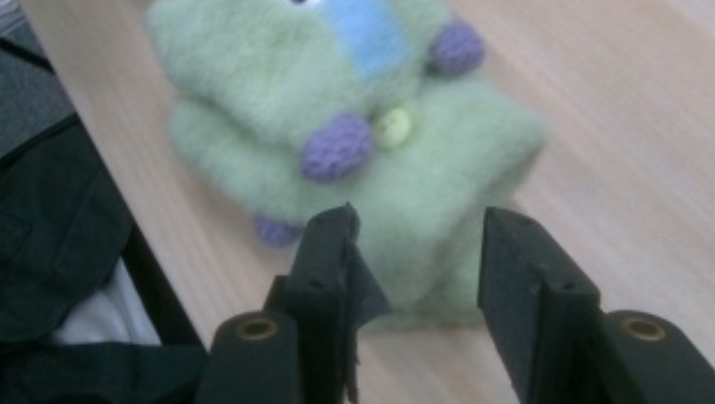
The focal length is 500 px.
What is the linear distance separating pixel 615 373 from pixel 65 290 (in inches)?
10.82

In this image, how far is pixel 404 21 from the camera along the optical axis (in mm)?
123

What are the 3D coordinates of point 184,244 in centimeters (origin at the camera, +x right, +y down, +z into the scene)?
(-5.6, 1.4, 16.2)

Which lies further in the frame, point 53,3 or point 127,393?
point 127,393

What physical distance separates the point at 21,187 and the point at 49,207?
0.091ft

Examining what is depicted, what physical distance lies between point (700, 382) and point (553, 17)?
0.457ft

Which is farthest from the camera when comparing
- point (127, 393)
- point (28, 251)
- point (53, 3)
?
point (28, 251)

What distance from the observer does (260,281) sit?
0.153 metres

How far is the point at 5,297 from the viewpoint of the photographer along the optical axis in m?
0.257

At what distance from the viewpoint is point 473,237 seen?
0.111 meters

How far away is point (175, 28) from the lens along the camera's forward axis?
0.125 metres

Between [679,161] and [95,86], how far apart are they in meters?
0.203

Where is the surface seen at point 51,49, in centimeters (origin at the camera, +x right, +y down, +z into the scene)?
(-12.2, -6.1, 20.3)

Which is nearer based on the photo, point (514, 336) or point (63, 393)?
point (514, 336)

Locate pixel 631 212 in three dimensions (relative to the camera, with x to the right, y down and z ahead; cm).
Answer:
(7.8, 0.3, 13.9)

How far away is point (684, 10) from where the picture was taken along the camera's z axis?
15.9cm

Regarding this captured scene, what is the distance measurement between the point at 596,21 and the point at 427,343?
0.118 m

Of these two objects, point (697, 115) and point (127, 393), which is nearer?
point (697, 115)

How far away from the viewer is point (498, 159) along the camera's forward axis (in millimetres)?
118

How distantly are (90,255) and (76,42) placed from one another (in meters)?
0.127

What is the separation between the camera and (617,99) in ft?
0.499

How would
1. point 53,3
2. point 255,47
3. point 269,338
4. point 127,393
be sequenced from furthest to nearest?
1. point 127,393
2. point 53,3
3. point 255,47
4. point 269,338

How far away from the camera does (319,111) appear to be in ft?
0.380
